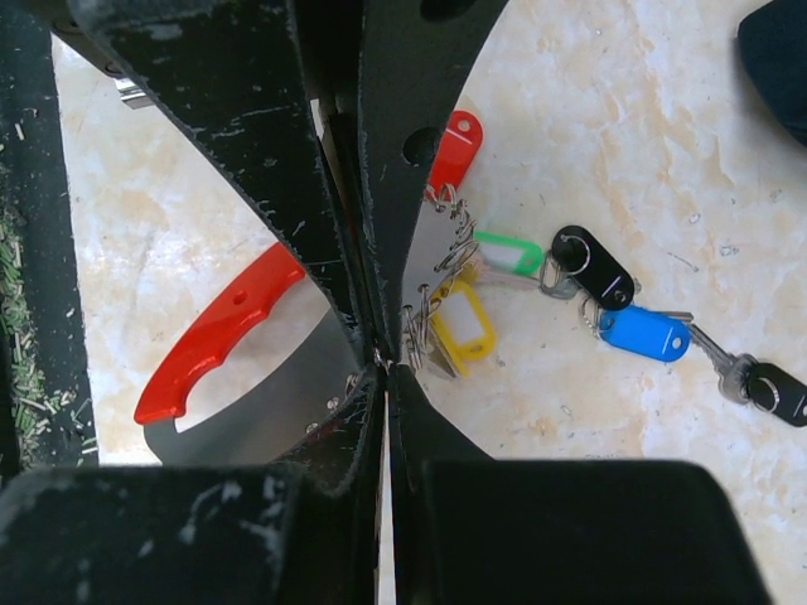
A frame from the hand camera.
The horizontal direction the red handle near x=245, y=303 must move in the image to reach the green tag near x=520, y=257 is right.
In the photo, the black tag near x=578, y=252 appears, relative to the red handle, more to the right.
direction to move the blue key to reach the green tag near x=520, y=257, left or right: left
